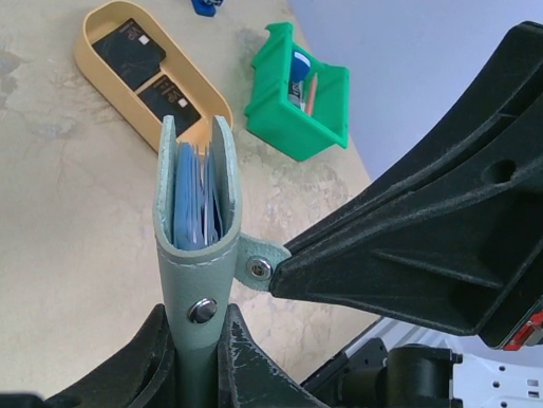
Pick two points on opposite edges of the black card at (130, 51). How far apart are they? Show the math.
Real size ≈ 6.1 cm
Edges: (112, 32), (152, 75)
Size in pixels = √((152 − 112)² + (75 − 32)²) = 59 px
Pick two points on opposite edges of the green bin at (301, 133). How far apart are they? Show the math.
Real size ≈ 13.6 cm
Edges: (253, 90), (348, 92)
Size in pixels = √((348 − 253)² + (92 − 90)²) = 95 px
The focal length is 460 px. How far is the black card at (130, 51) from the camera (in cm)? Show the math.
Depth = focal length × real size / size in pixels = 460 × 6.1 / 59 = 47.6 cm
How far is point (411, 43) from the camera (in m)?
0.667
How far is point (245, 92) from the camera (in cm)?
62.6
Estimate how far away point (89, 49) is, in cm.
44.3
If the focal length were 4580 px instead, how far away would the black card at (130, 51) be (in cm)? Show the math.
Depth = focal length × real size / size in pixels = 4580 × 6.1 / 59 = 473.5 cm
